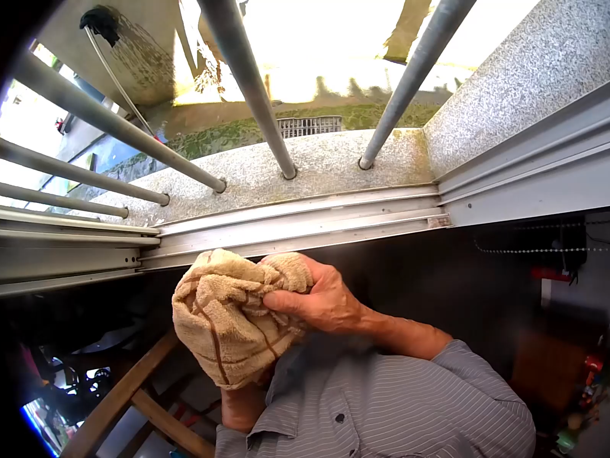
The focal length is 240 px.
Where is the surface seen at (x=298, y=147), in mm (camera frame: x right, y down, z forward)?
(-15, -153, 425)

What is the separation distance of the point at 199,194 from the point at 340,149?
287 millimetres

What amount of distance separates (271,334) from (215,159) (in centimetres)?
34.4

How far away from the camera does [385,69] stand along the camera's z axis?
1487 mm

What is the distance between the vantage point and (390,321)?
28.5 centimetres

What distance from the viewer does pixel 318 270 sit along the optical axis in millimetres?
270

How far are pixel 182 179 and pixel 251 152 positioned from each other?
162 millimetres

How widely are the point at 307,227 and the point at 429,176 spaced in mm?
258

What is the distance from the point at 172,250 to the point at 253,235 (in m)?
0.161

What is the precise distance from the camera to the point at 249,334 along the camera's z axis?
22.2cm

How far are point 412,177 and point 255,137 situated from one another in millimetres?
1351

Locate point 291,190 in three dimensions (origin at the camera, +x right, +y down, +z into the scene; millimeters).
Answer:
(-24, -70, 422)

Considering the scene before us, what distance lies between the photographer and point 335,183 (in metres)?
0.417

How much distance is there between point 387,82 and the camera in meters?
1.531

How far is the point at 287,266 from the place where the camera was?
0.854 feet

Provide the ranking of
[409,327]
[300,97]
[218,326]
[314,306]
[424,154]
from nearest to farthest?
[218,326] → [314,306] → [409,327] → [424,154] → [300,97]

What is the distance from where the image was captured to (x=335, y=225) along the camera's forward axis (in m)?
0.367

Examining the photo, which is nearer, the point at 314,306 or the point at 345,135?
the point at 314,306

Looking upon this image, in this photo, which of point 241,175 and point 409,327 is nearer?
point 409,327

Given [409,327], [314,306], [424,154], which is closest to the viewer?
[314,306]

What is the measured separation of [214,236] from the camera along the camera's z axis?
0.382 metres

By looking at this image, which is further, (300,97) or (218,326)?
(300,97)

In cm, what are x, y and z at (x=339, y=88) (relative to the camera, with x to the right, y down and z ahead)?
(23.4, -108.9, 158.2)
